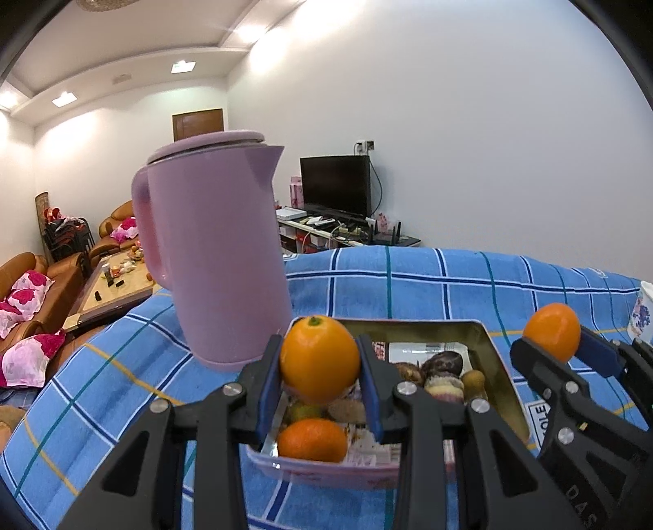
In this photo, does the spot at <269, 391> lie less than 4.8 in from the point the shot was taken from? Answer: Yes.
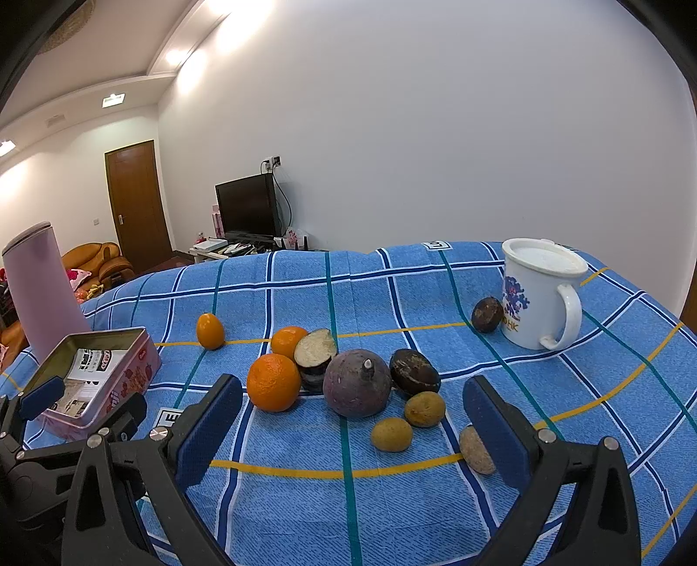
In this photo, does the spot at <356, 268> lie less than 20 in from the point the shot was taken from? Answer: Yes.
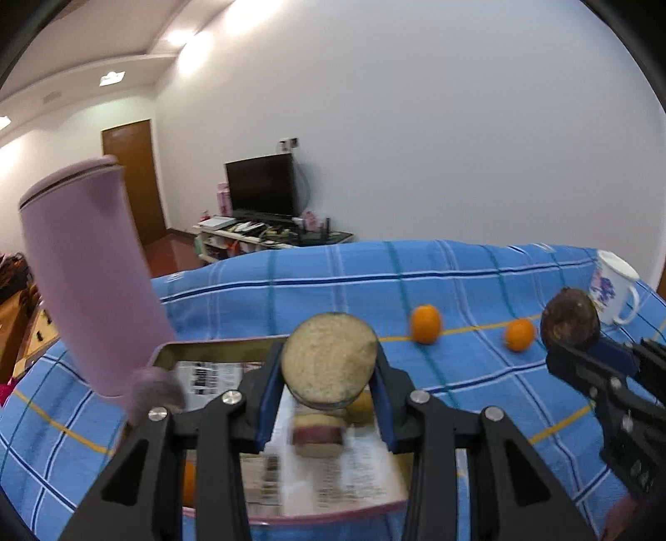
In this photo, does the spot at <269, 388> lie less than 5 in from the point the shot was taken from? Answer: Yes.
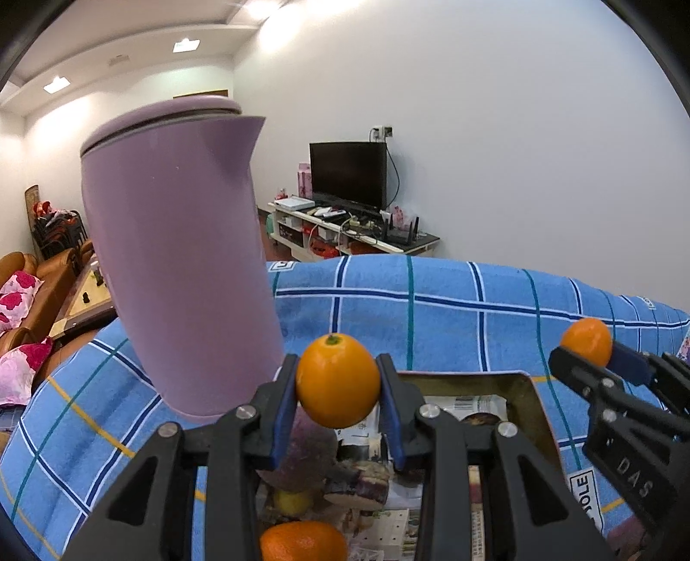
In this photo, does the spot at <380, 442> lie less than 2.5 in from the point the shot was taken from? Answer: No.
